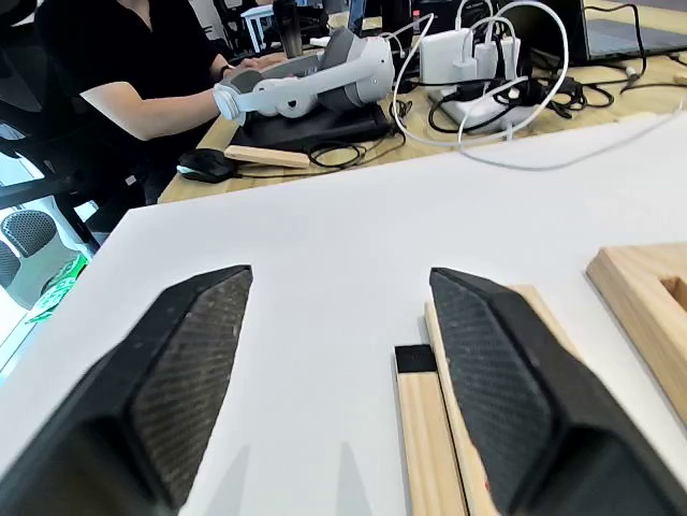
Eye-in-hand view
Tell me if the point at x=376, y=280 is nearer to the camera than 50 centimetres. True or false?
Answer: True
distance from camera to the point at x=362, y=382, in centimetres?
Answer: Roughly 20.4 centimetres.
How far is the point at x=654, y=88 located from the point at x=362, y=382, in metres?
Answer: ~0.539 metres
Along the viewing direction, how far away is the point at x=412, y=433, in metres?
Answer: The camera is 0.172 metres from the point at x=412, y=433.
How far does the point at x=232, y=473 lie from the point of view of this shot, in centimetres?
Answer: I'd estimate 18.1 centimetres.
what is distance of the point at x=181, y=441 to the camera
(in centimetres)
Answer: 6.3 centimetres, roughly.
